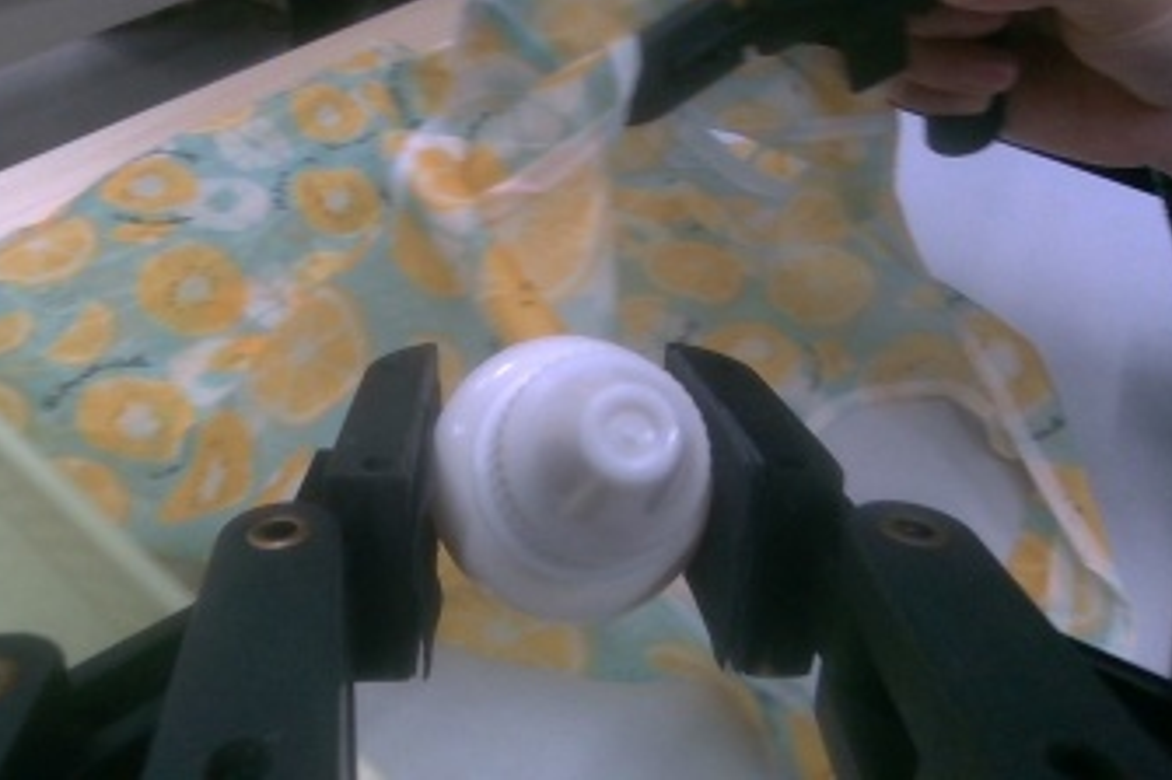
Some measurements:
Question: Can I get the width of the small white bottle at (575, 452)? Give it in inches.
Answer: 1.1 in, roughly.

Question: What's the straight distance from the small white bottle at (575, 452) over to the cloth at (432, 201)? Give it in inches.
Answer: The distance is about 5.2 in.

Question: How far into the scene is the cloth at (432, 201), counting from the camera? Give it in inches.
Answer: Roughly 7.6 in.

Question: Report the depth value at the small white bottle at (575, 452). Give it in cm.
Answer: It's about 7.2 cm away.

